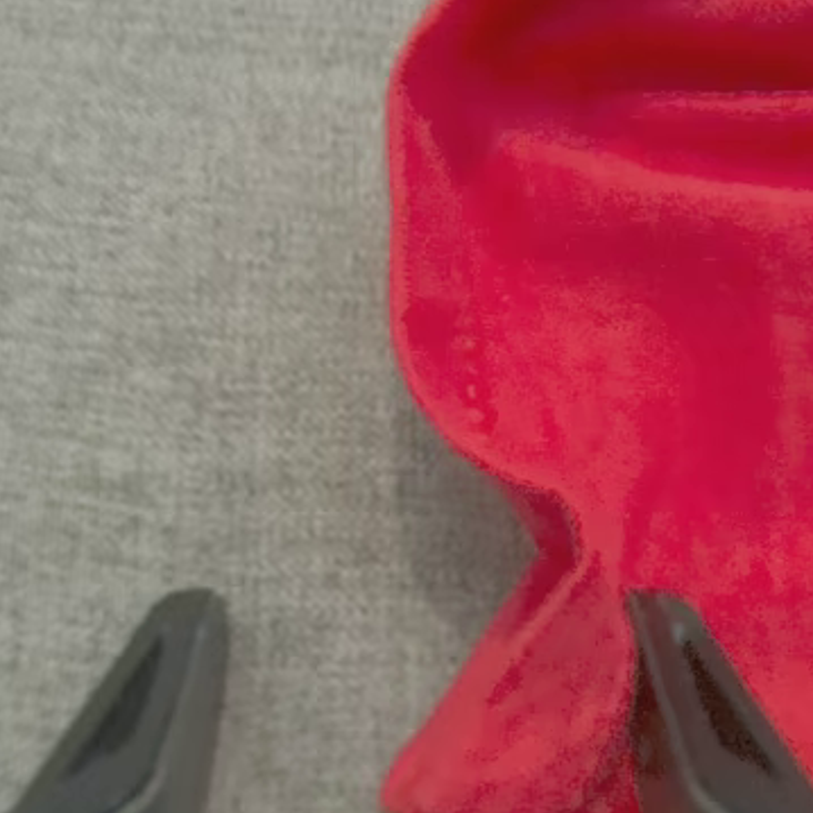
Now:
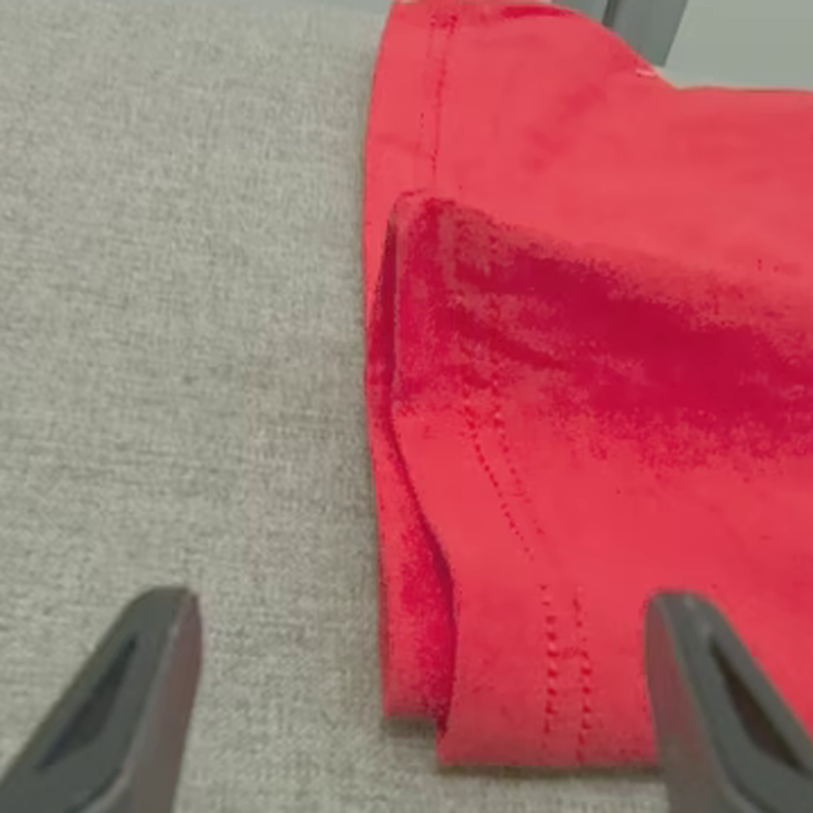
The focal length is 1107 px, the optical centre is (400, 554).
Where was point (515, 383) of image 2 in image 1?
moved
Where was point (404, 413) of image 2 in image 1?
moved
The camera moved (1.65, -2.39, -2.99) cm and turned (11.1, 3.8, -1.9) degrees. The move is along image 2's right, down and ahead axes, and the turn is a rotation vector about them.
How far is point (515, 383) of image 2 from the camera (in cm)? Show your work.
Same point in image 1: it moved, so can't triangulate
Depth ≈ 17.2 cm
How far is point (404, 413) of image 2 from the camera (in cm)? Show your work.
Same point in image 1: it moved, so can't triangulate
Depth ≈ 17.0 cm
